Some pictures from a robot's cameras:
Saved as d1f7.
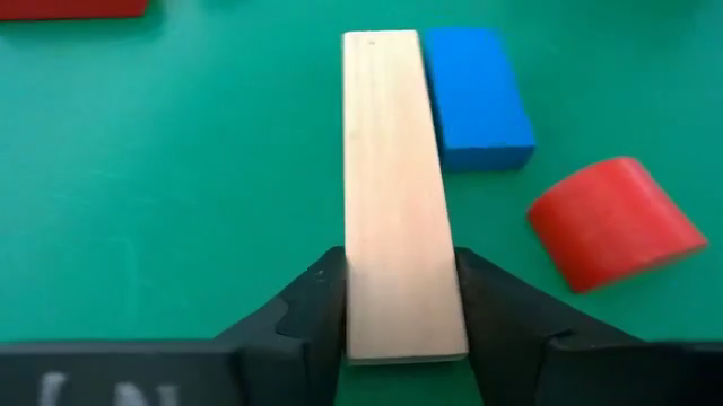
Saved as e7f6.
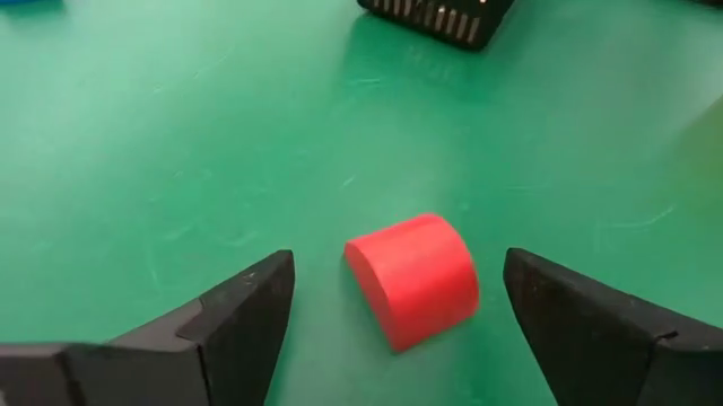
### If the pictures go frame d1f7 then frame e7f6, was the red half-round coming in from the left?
no

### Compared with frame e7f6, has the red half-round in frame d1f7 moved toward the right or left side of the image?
right

